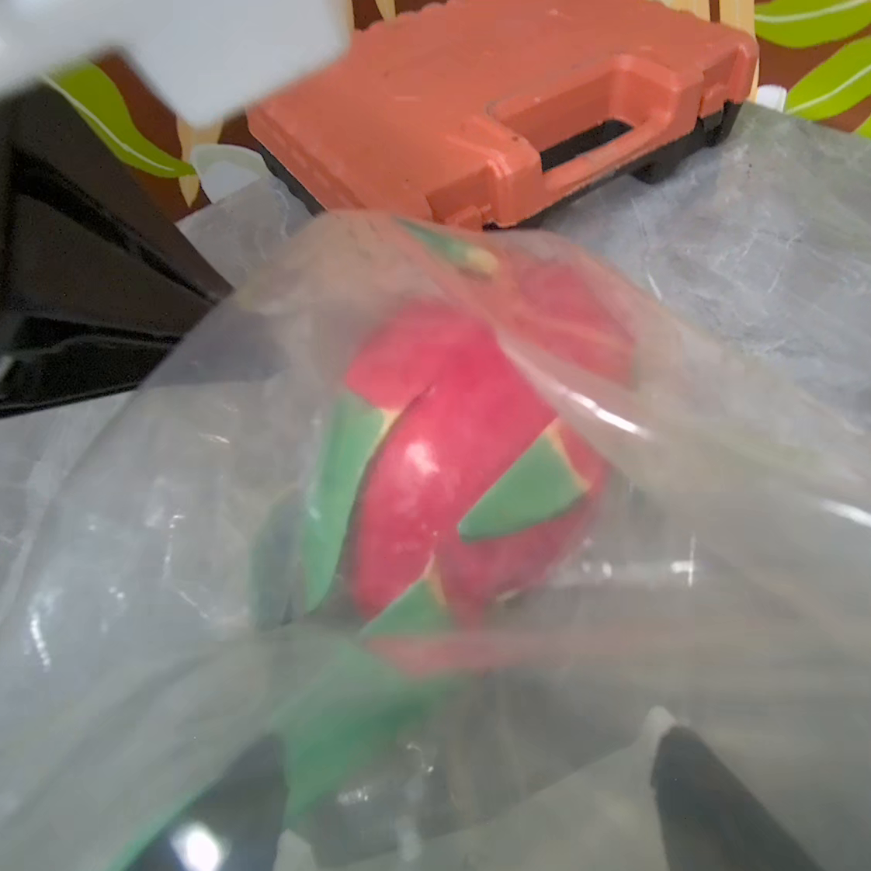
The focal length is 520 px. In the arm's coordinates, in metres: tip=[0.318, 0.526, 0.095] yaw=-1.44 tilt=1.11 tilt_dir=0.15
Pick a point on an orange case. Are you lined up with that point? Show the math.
Orange case: at (468, 90)
Going straight down, the gripper lands at: (480, 807)
Offset right in the image: about -0.004 m
Offset up in the image: about 0.308 m
Image right, in the arm's axes = (cos(yaw), sin(yaw)) = (cos(-1.44), sin(-1.44)) = (0.130, -0.991)
Image up, in the arm's axes = (-sin(yaw), cos(yaw)) = (0.991, 0.130)
Move = offset right * image right + offset up * image up = -0.004 * (0.130, -0.991) + 0.308 * (0.991, 0.130) = (0.305, 0.044) m
New position = tip + move = (0.318, 0.526) + (0.305, 0.044) = (0.623, 0.570) m
Length of the move = sqrt(0.305^2 + 0.044^2) = 0.308 m
Lined up (within 0.02 m)? 0.308 >= 0.02, so no
